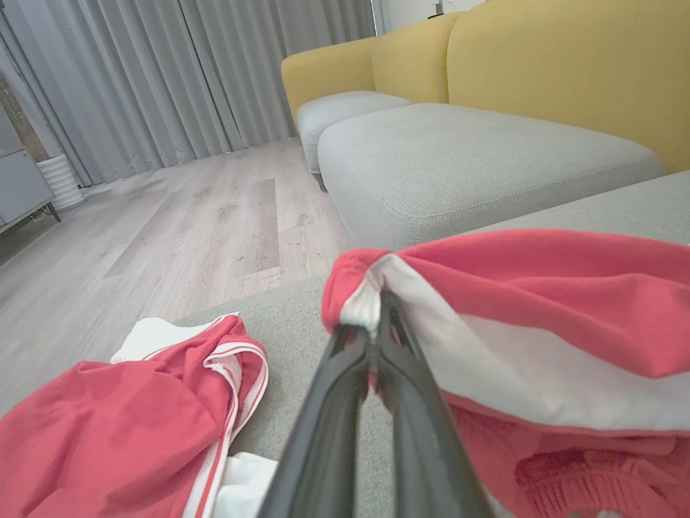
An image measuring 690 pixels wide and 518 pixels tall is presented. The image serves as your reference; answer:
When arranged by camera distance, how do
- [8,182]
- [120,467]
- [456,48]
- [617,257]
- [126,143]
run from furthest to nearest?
1. [126,143]
2. [8,182]
3. [456,48]
4. [120,467]
5. [617,257]

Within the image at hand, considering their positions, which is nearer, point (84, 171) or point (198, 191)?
point (198, 191)

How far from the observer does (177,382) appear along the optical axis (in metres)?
0.238

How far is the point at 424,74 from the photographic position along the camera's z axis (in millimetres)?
1699

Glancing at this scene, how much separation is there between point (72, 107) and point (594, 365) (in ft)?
13.289

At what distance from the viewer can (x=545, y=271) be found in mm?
140

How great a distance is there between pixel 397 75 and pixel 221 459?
2244 millimetres

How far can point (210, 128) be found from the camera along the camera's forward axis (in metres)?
3.375

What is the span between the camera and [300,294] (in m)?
0.386

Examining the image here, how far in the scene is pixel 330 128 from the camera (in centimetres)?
141.9

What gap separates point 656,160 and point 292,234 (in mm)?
1171

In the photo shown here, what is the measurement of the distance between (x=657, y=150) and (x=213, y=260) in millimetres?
1390

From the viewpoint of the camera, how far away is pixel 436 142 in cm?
83.6

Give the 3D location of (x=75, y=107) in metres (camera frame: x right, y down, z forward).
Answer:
(-2.277, -1.283, 3.112)

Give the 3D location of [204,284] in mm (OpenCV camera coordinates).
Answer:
(-486, 90, 1257)

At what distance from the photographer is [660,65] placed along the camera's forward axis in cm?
63.7

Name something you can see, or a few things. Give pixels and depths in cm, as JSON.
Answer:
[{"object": "garment", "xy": [594, 301], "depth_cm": 12.7}]

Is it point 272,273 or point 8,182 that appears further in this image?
point 8,182
